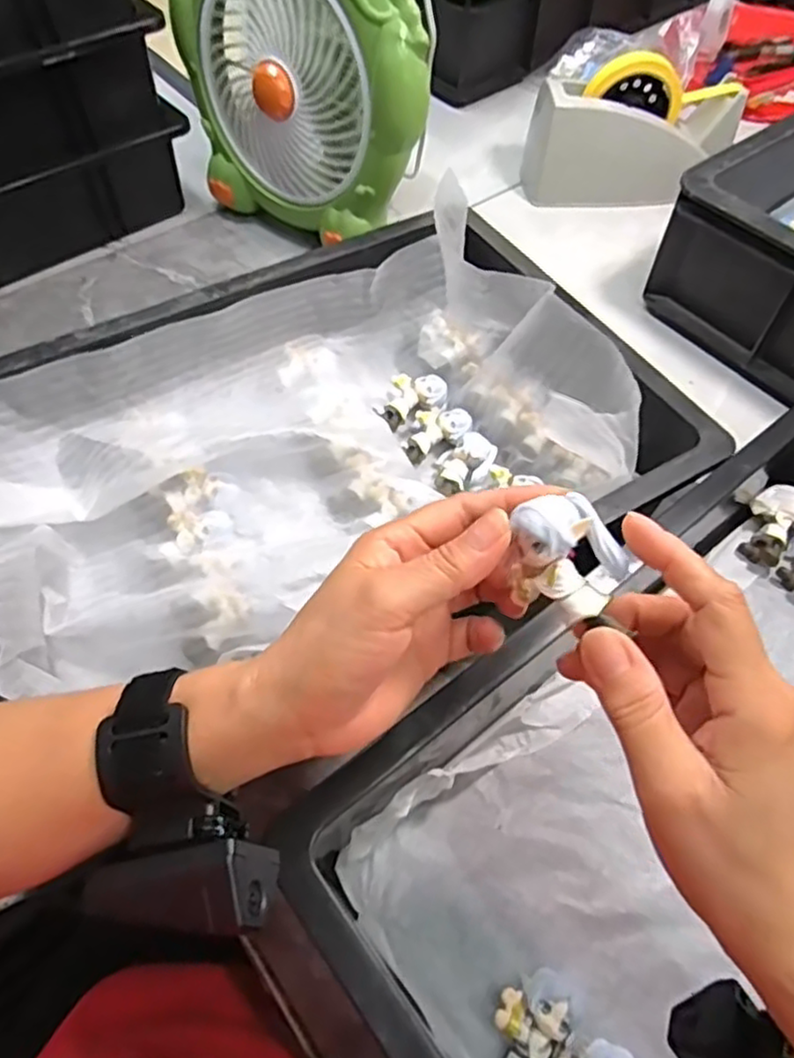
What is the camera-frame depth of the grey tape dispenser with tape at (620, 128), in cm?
67.5
